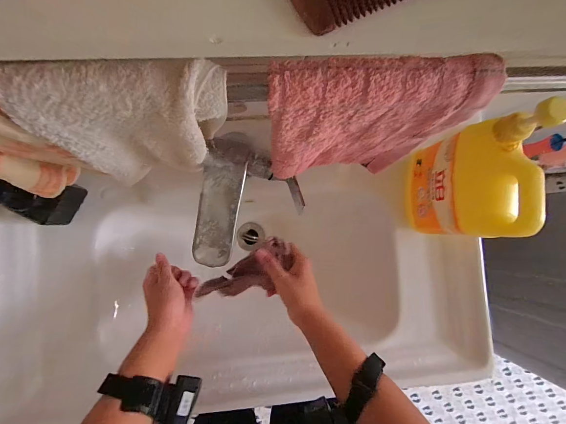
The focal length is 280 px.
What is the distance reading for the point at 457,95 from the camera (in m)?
0.206

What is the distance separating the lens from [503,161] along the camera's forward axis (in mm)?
322

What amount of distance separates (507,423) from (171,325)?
4.899 feet

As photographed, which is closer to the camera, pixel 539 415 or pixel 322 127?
pixel 322 127

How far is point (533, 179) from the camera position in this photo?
29.9 centimetres

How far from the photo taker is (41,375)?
0.447 metres

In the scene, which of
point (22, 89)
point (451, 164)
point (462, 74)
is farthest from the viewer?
point (451, 164)

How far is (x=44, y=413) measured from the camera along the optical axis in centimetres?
43.6

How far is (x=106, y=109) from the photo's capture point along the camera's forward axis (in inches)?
7.25

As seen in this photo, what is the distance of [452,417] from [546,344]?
1.712 ft

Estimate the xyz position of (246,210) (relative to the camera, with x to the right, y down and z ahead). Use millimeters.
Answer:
(-78, -2, 605)

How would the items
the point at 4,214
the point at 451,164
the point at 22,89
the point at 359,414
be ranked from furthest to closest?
the point at 4,214 > the point at 451,164 > the point at 359,414 > the point at 22,89

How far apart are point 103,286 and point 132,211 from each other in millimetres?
138

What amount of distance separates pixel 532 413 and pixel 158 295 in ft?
5.126

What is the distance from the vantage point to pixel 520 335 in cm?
99.2

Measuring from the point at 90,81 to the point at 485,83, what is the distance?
0.264 metres

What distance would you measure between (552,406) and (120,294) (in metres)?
1.660

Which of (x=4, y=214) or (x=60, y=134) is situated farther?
(x=4, y=214)

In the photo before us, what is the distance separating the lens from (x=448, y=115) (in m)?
0.227

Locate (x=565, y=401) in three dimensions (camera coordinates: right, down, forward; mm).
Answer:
(1157, 778, 1156)

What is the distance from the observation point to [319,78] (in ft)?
0.620

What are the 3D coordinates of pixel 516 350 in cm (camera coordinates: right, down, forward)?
(84.1, 49.9, 101.5)

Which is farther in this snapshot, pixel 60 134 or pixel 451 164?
pixel 451 164
